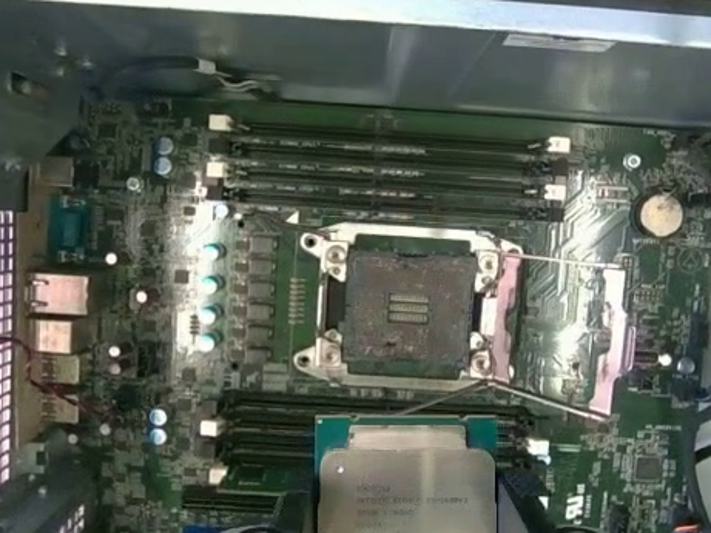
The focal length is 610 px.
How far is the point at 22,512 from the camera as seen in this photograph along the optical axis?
0.831ft

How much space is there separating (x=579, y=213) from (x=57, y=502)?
26.7cm

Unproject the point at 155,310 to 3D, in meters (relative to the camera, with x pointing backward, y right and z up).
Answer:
(-0.289, -0.094, -0.021)

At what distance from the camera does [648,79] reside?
7.92 inches

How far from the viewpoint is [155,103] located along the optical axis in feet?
0.923

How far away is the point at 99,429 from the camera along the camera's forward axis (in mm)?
290

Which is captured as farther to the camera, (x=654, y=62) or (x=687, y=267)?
(x=687, y=267)

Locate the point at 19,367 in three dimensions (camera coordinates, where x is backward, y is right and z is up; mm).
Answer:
(-256, -140, -42)

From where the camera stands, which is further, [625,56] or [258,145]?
[258,145]

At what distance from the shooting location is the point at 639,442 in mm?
293

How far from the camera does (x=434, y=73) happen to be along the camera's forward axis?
0.214 meters

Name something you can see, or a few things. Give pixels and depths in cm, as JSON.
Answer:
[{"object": "green motherboard", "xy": [264, 291], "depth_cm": 28.4}]

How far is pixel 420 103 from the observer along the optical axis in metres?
0.269

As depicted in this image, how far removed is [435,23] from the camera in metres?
0.132

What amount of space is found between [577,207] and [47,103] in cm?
22.5

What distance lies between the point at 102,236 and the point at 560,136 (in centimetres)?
21.8

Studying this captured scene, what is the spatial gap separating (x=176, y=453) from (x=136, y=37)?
0.626 feet
